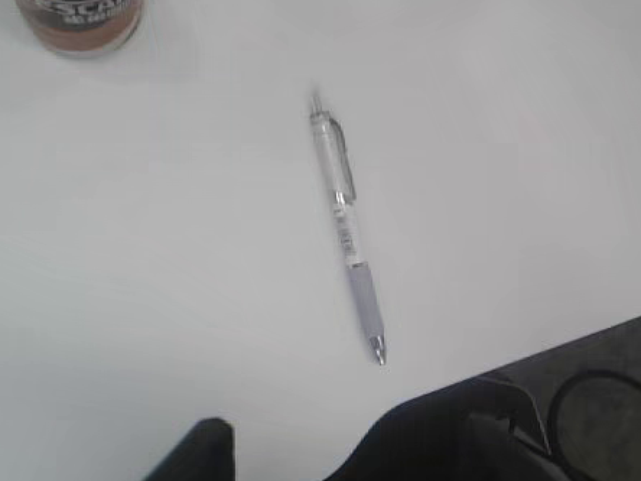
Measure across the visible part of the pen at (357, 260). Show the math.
True size: about 15.2 cm
Edge pixels: (316, 90), (383, 363)
Size in the image = sqrt((383 - 316)^2 + (363 - 90)^2) = 281 px
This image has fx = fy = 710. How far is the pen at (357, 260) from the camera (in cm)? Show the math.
Distance = focal length * true size / size in the image = 710 * 15.2 / 281 = 38.4 cm
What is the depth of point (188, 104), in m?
0.36
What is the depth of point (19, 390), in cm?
33.3
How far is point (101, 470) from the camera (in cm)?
34.1
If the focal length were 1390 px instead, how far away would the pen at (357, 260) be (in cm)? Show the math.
Distance = focal length * true size / size in the image = 1390 * 15.2 / 281 = 75.2 cm
